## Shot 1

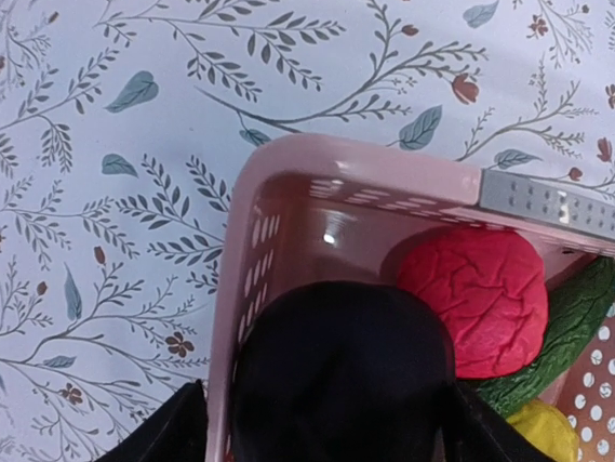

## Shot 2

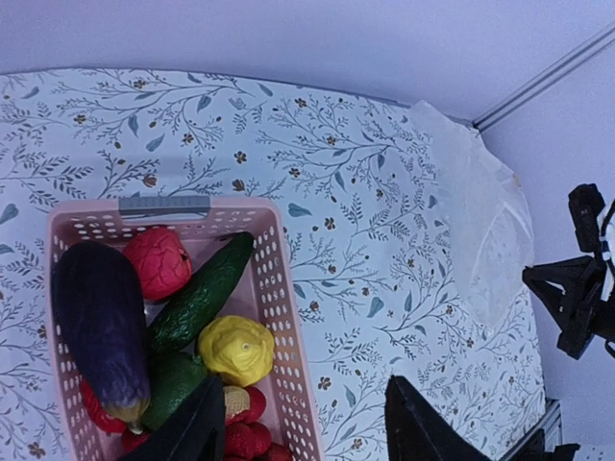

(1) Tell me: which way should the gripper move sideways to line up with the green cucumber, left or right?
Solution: Left.
